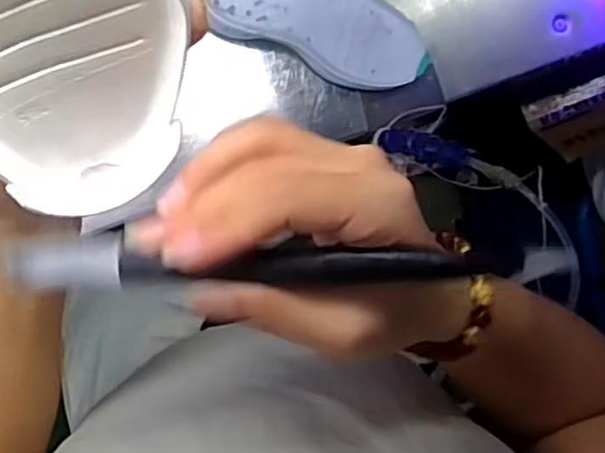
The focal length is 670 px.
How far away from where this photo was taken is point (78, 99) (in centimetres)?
23.0

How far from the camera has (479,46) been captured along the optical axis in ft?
2.287

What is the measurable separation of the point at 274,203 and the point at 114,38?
0.081m

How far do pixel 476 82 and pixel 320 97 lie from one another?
0.515 feet

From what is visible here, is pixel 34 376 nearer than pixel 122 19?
No

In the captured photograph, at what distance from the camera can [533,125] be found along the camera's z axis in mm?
832

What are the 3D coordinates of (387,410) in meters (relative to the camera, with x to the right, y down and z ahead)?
(0.036, 0.080, 0.296)

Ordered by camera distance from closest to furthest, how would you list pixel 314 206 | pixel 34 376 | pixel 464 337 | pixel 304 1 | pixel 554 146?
pixel 314 206 < pixel 464 337 < pixel 34 376 < pixel 304 1 < pixel 554 146

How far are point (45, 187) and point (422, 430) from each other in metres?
0.183

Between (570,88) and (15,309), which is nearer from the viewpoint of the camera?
(15,309)

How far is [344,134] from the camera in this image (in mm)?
670

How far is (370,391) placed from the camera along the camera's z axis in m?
0.309

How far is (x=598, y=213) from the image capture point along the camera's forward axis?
0.925 metres

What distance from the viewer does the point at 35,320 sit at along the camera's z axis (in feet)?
0.952

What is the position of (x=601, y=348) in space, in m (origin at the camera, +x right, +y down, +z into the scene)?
(0.141, 0.059, 0.336)

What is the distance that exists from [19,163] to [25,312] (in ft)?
0.294

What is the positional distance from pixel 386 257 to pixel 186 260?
6.1 cm

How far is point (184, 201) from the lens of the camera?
0.700 feet

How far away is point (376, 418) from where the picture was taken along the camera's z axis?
0.952 ft

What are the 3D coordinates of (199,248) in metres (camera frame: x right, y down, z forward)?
(-0.031, 0.007, 0.199)

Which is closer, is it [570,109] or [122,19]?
[122,19]

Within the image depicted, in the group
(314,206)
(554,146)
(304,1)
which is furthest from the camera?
(554,146)

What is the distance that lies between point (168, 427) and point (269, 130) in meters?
0.148
